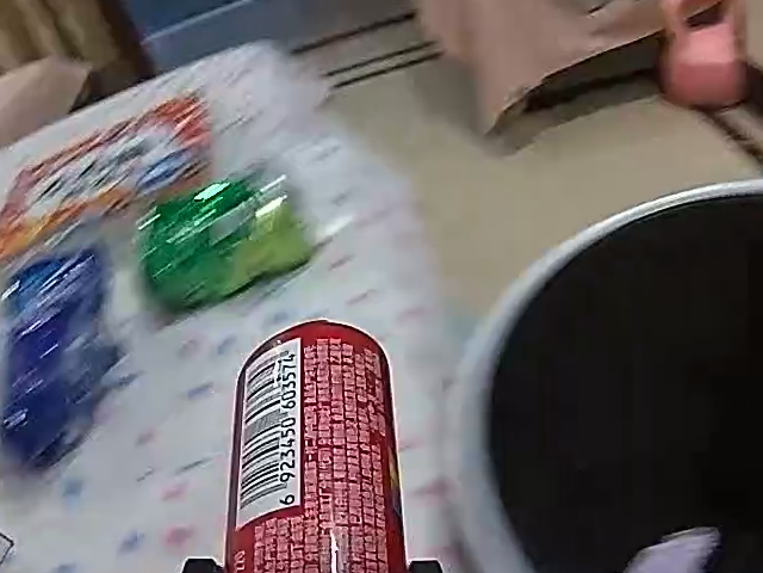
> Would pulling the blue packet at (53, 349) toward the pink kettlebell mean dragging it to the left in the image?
No.
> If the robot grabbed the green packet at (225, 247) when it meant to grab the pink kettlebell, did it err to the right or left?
Left.
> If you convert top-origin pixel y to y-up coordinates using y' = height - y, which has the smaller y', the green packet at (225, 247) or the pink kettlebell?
The green packet.
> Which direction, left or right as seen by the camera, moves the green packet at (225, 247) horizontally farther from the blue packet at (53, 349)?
Right.
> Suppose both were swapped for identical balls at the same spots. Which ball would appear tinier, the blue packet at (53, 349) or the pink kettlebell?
The pink kettlebell.
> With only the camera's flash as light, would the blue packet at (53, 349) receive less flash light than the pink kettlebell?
No.
